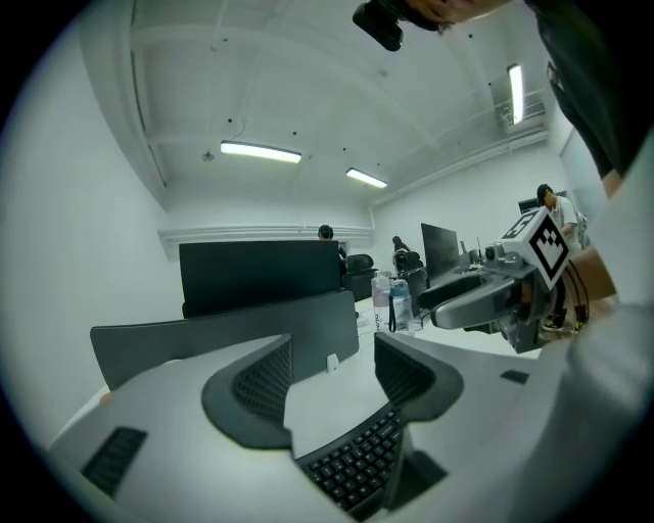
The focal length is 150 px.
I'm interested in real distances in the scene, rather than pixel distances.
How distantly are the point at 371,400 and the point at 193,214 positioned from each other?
3712 millimetres

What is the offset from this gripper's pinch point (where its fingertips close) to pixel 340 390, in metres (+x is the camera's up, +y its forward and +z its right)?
(-0.304, 0.238, 0.025)

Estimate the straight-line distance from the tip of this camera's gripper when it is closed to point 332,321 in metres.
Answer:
0.391

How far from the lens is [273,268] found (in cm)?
53.8

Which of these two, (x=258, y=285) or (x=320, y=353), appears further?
(x=258, y=285)

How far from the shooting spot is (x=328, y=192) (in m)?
4.034

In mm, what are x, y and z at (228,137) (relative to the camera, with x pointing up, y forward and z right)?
(2045, 1859, -1658)

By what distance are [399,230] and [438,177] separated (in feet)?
5.396

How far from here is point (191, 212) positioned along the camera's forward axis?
2.377m

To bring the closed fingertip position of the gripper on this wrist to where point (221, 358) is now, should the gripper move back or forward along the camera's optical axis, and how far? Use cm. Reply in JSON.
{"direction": "back", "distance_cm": 5.5}

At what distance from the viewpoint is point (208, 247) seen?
16.29 inches

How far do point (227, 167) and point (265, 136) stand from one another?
102.4 cm

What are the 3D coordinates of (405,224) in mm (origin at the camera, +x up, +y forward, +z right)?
(955, 3697, 1975)

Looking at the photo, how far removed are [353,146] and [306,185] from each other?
151.8cm

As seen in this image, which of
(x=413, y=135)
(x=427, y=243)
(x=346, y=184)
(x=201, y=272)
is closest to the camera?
(x=201, y=272)

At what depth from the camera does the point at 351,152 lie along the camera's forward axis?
9.069 ft

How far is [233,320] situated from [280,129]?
2.963 metres

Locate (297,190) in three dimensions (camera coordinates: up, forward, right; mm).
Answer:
(1759, 3597, -773)

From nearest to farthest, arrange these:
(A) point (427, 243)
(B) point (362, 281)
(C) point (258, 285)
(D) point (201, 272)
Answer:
(D) point (201, 272) → (C) point (258, 285) → (A) point (427, 243) → (B) point (362, 281)

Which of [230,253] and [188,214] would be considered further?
[188,214]

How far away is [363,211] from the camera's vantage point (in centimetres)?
465.7

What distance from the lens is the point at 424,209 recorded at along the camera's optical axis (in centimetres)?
323.9

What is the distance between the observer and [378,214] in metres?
4.433

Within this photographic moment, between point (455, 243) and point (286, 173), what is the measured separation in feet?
11.167

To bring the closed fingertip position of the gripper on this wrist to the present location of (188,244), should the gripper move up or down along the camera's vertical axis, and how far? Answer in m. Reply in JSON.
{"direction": "up", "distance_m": 0.104}

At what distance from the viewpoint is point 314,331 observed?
1.436 feet

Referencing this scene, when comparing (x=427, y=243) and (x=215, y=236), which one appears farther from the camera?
(x=215, y=236)
